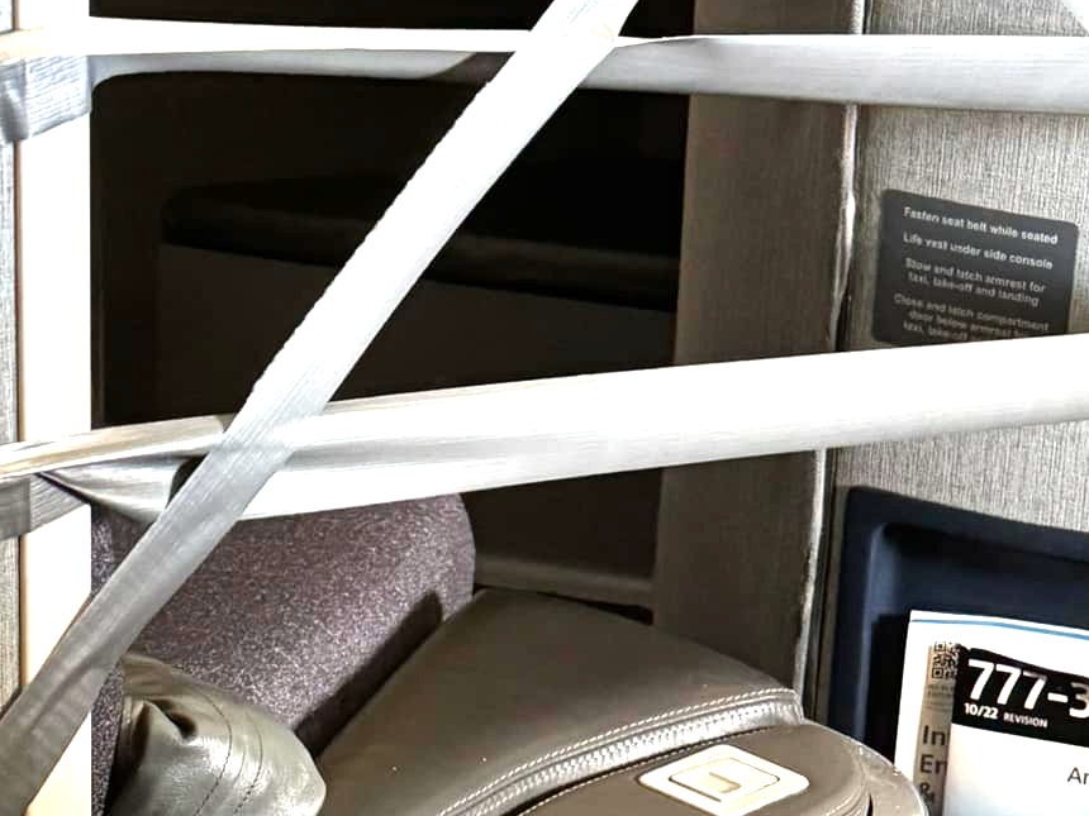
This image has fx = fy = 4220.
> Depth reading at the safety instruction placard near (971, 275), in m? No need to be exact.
Approx. 2.0 meters.
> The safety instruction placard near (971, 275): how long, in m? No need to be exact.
Approx. 0.1 meters.
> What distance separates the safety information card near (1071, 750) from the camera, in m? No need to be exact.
Approx. 2.1 meters.
